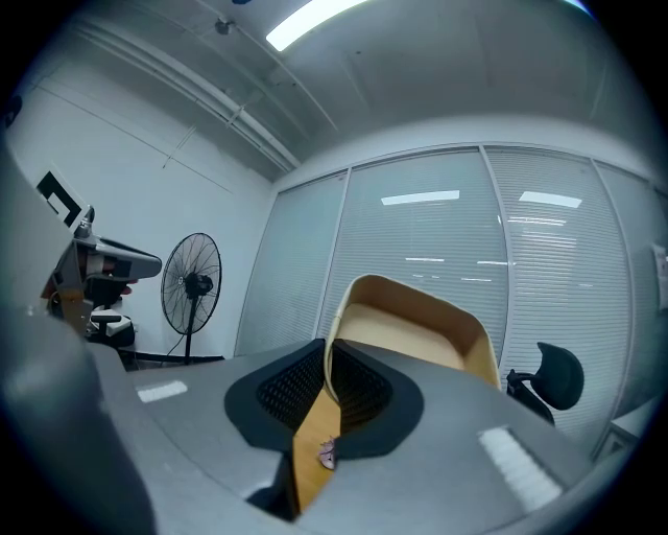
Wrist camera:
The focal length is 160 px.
### Who is nearer to the camera, the spot at pixel (431, 185) or the spot at pixel (221, 140)?
The spot at pixel (431, 185).

### Check if the spot at pixel (351, 257) is closer to camera than the spot at pixel (268, 168). Write 1 for yes and 0 for no.
1

### Is the spot at pixel (310, 287) further away from the camera than the spot at pixel (278, 169)? Write 1 for yes and 0 for no.
0

